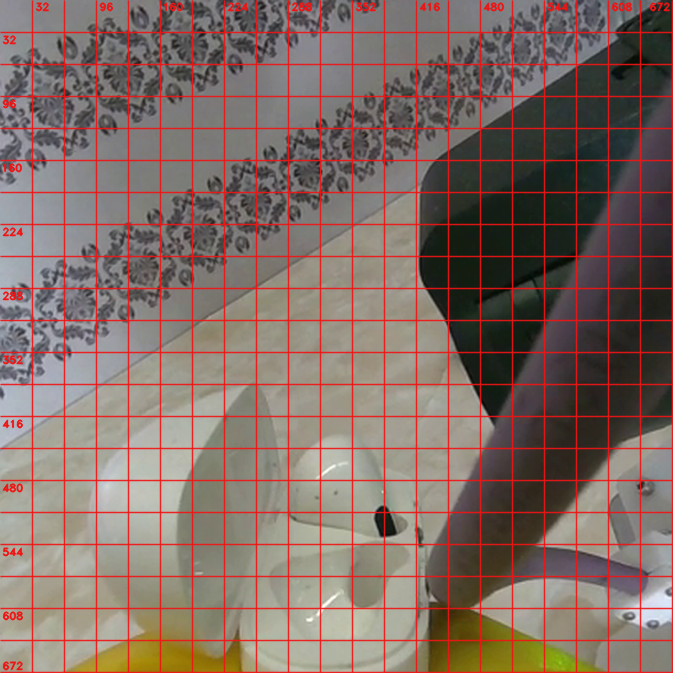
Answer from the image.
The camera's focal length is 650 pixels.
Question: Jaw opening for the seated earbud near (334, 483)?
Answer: 13 millimetres

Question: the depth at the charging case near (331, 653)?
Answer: 62 millimetres

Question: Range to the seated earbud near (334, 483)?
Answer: 86 millimetres

